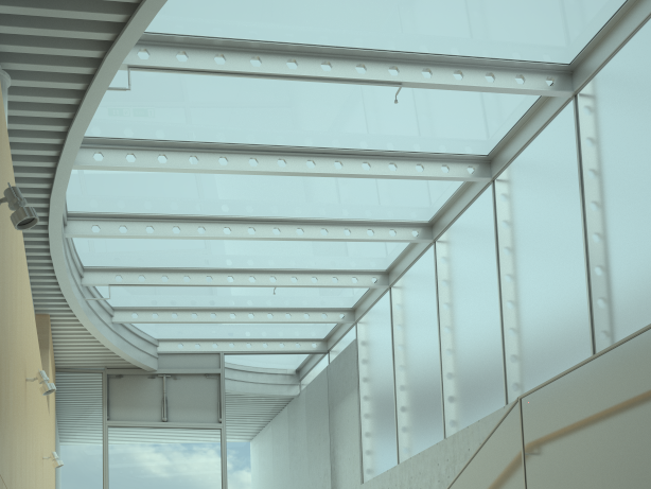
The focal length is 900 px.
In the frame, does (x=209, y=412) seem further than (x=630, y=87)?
Yes

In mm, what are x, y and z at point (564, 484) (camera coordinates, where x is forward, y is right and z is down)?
(5150, 1414, 1363)

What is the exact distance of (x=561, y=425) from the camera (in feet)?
17.3

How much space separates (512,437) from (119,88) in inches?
164

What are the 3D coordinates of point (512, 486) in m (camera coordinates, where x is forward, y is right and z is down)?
(5.77, 1.24, 1.54)

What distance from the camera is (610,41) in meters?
8.44

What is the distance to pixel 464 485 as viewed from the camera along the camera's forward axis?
21.3ft

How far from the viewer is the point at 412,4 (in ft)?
25.9

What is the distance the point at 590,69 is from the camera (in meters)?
8.70

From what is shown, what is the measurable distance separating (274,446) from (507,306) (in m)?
7.05

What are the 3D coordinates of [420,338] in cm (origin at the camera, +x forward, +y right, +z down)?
(1211, 126, 121)

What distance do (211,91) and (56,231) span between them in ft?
7.84

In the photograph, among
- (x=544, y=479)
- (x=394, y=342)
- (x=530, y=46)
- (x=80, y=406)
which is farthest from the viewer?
(x=80, y=406)

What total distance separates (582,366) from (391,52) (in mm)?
4048

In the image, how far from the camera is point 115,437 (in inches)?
587

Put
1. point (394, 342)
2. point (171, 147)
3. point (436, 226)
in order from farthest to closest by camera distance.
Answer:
1. point (394, 342)
2. point (436, 226)
3. point (171, 147)

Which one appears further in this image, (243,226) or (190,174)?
(243,226)

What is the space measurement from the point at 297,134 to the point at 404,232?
280 cm

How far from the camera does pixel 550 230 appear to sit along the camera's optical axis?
9.03m

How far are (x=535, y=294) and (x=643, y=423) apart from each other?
184 inches

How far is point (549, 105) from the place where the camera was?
935 cm

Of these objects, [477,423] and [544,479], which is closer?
[544,479]

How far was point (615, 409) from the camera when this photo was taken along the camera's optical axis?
4.77 m
